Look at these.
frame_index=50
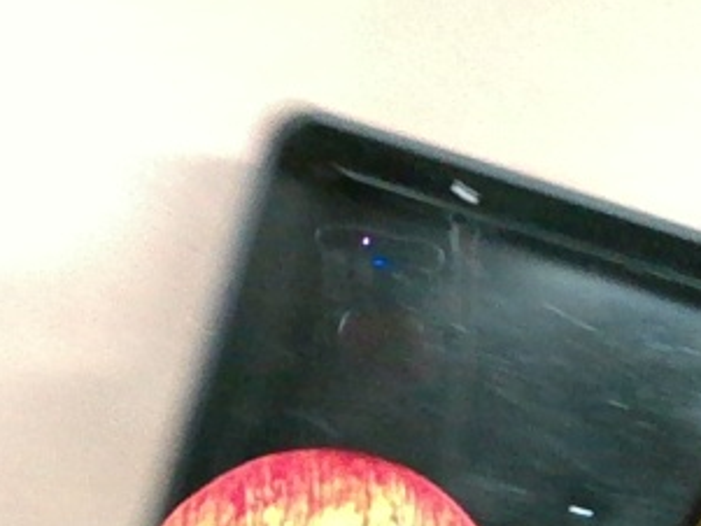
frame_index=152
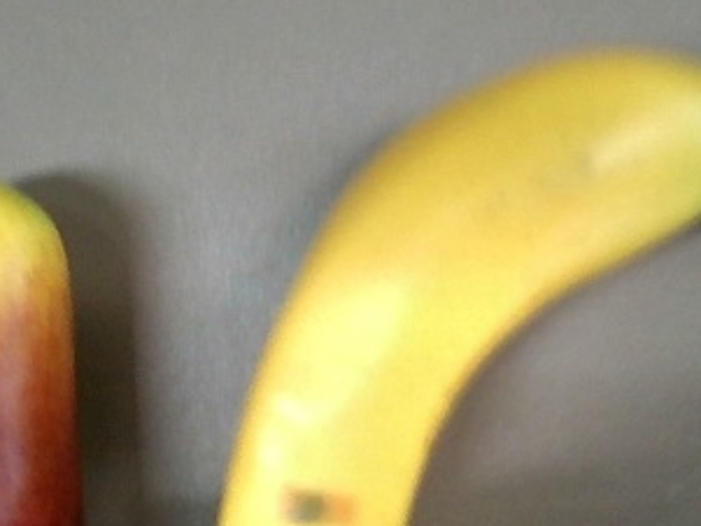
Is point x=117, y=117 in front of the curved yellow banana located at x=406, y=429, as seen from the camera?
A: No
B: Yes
A
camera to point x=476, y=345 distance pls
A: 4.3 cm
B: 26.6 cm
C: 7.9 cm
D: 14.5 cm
D
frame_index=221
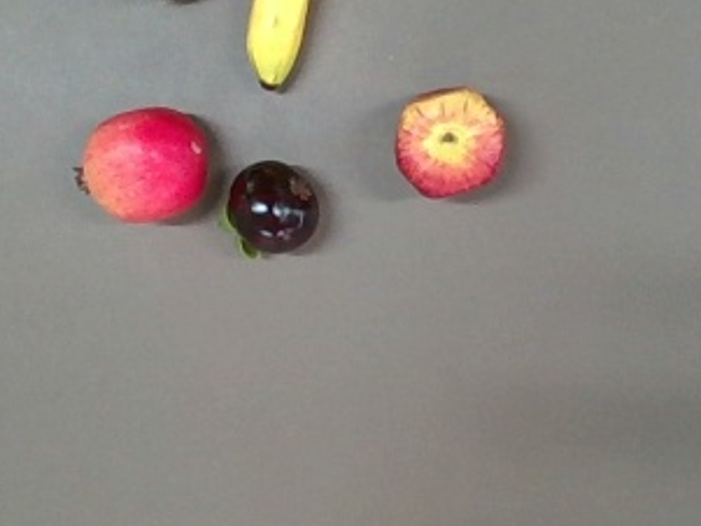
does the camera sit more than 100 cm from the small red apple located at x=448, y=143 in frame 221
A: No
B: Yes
A
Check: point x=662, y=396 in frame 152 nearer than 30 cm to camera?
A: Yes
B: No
A
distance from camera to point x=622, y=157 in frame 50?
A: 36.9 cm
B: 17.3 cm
A
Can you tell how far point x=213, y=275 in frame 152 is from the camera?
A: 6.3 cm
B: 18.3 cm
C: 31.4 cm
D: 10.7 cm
B
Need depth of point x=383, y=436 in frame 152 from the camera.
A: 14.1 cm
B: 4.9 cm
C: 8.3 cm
A
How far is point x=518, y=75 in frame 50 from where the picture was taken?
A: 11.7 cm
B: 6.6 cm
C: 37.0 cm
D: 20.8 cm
C
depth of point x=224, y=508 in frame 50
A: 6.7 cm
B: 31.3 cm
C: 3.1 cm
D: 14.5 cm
D
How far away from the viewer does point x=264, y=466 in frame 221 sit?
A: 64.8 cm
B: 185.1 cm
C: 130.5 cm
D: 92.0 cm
A
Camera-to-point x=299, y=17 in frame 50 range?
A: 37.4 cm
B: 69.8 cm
A
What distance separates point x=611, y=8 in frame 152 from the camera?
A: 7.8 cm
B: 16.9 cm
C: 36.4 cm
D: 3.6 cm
B
